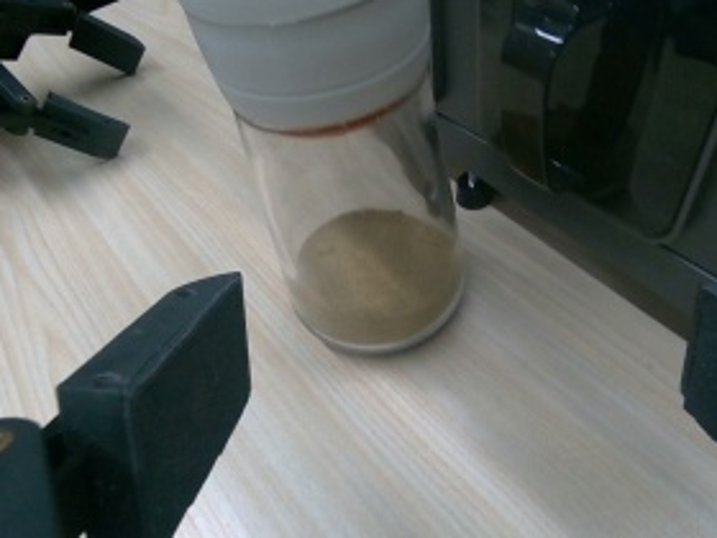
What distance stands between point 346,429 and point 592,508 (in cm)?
7.2

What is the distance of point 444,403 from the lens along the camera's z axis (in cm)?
16.8

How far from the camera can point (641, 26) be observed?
0.13m

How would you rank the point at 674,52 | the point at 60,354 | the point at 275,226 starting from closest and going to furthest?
the point at 674,52 < the point at 275,226 < the point at 60,354

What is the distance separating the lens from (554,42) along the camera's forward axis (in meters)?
0.12

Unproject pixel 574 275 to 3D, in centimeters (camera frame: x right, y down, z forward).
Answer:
(7.7, 0.2, 19.2)

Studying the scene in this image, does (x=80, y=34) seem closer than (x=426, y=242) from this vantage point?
No

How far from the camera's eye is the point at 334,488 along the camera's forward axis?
0.16m

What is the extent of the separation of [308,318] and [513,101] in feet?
0.30

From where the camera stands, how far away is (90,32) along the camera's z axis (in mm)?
334

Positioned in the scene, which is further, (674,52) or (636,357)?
(636,357)

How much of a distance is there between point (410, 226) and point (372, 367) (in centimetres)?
5.2

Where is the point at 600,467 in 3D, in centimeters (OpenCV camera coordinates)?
(6.7, 5.5, 14.7)

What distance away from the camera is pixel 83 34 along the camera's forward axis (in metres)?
0.34

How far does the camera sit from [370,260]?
0.16 metres

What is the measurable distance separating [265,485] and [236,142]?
0.18 m

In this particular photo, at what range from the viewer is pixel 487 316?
0.614 ft

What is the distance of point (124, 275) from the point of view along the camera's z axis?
0.24m

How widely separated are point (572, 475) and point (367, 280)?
78 mm

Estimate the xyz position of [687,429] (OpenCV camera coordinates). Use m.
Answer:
(0.093, 0.046, 0.149)

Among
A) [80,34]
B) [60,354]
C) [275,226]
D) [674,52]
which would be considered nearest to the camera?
[674,52]

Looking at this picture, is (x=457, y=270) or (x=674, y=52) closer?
(x=674, y=52)

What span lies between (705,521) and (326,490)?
10.0 cm
